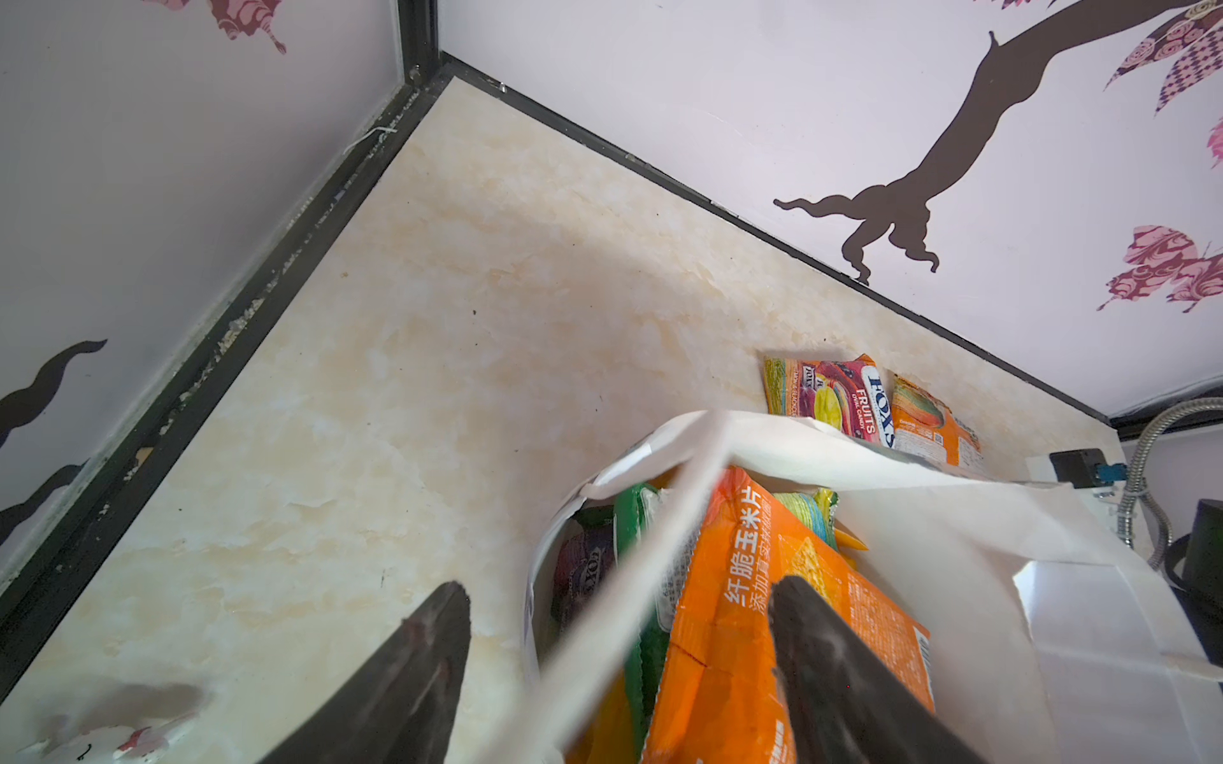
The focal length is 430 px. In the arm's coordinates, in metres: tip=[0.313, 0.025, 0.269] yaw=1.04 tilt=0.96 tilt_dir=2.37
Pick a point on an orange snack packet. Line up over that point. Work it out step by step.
Orange snack packet: at (720, 709)
Where the gripper would land: (502, 597)
Error right in the picture ≈ 0.055 m
Error up in the picture ≈ -0.030 m
Picture right, in the arm's axes = (cos(yaw), sin(yaw)) = (cos(1.04), sin(1.04)) = (0.506, 0.862)
Picture up, in the arm's axes = (-sin(yaw), cos(yaw)) = (-0.862, 0.506)
Move = error right × picture right + error up × picture up = 0.055 × (0.506, 0.862) + (-0.030) × (-0.862, 0.506) = (0.054, 0.032) m
Target = tip + move = (0.313, 0.025) + (0.054, 0.032) = (0.367, 0.057) m
Length of the move = √(0.054² + 0.032²) = 0.063 m
Lined up before moving (within 0.02 m)? 0.063 ≥ 0.02, so no
